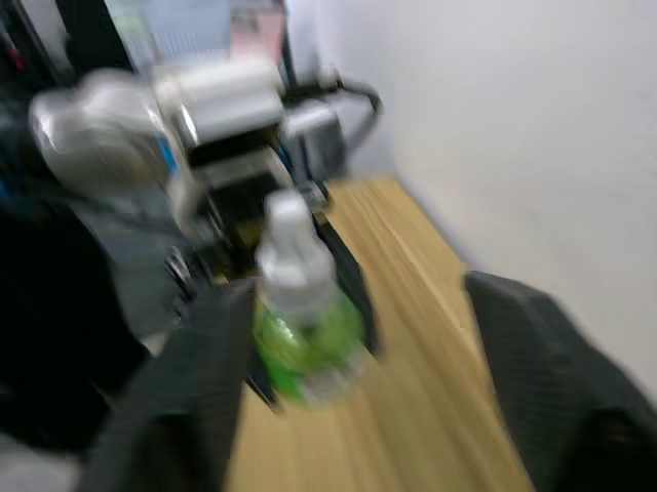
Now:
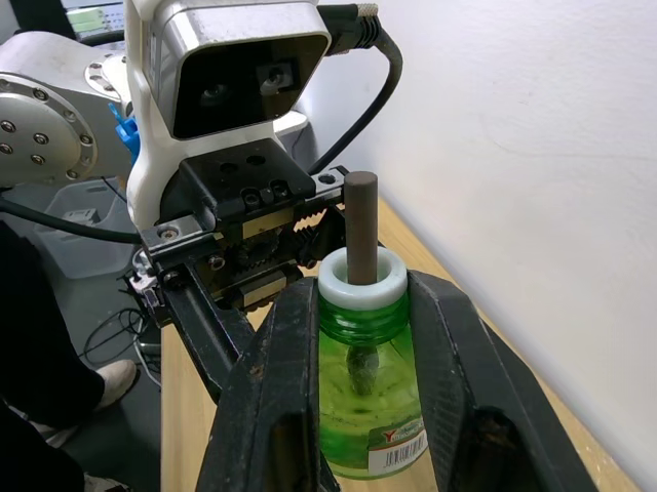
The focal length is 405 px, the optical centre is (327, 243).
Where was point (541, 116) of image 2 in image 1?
[533, 113]
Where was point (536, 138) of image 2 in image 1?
[530, 134]
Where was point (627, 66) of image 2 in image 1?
[598, 71]
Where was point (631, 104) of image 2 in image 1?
[603, 104]
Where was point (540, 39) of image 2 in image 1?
[529, 45]
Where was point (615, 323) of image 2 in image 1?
[600, 298]
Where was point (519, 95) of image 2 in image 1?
[515, 95]
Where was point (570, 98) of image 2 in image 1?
[555, 98]
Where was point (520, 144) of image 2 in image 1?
[518, 138]
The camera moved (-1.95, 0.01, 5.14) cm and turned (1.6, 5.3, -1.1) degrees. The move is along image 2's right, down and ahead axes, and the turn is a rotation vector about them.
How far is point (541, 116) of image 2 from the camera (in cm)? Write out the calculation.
Same point in image 1: (533, 113)
Lens distortion: small
Corrected for the turn = (533, 113) rotated by (-1.6, -5.3, 1.1) degrees = (489, 134)
Shift in x = 489 - 541 = -52 px
Pixels from centre = 489 - 327 = 162 px
Depth = (focal length * move right - pixels from centre * move ahead) / shift = (405 * (-1.95) - 162 * 5.14) / (-52) = (-789.75 - 832.68) / (-52) = -1622.43 / (-52) = 31.2 cm
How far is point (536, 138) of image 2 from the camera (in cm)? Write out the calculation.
Same point in image 1: (530, 134)
Lens distortion: small
Corrected for the turn = (530, 134) rotated by (-1.6, -5.3, 1.1) degrees = (486, 154)
Shift in x = 486 - 536 = -50 px
Pixels from centre = 486 - 327 = 159 px
Depth = (focal length * move right - pixels from centre * move ahead) / shift = (405 * (-1.95) - 159 * 5.14) / (-50) = (-789.75 - 817.26) / (-50) = -1607.01 / (-50) = 32.1 cm
